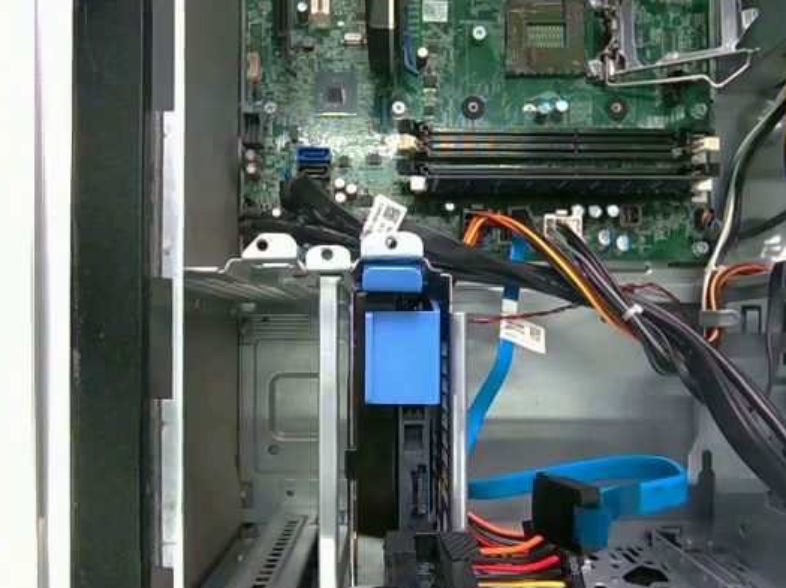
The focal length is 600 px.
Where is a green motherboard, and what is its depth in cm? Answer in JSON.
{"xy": [497, 45], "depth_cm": 31.1}
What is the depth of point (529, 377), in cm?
32.7
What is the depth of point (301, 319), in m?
0.321
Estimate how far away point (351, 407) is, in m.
0.172
